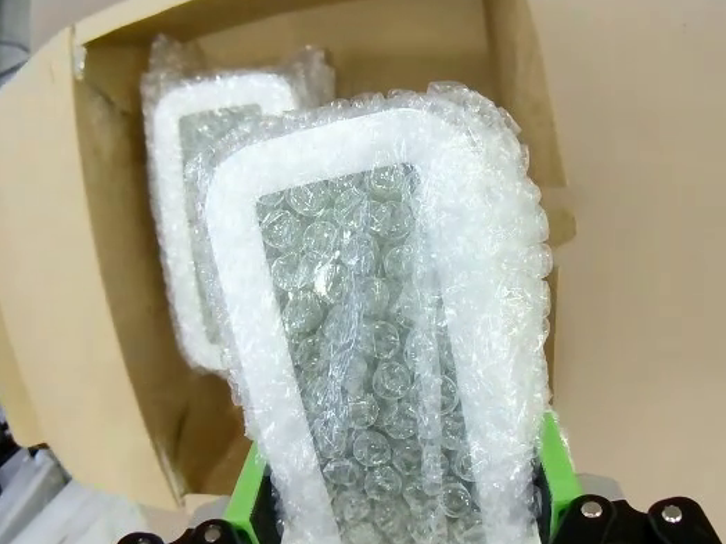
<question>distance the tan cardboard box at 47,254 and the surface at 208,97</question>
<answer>10.9 centimetres.</answer>
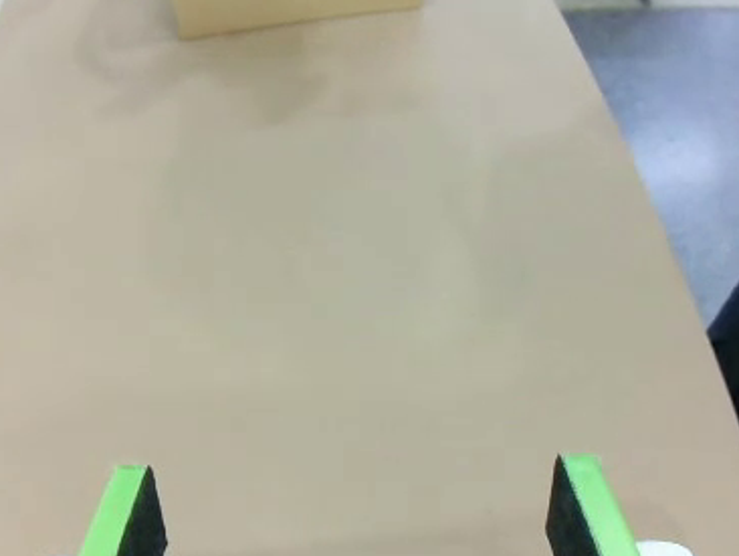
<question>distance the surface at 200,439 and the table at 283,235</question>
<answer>16.7 centimetres.</answer>
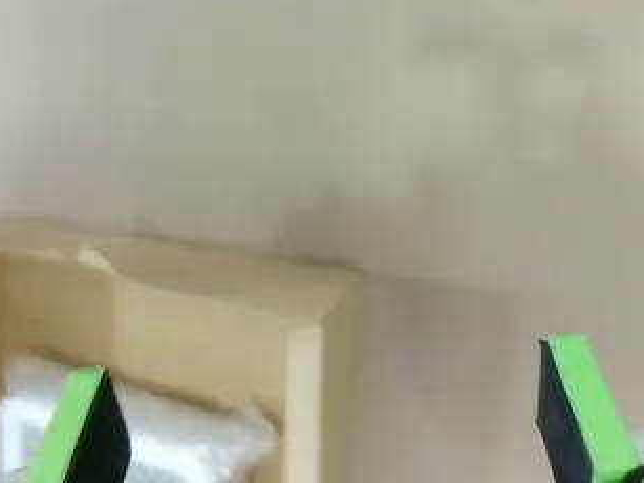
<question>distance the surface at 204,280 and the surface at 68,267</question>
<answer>13.1 centimetres.</answer>
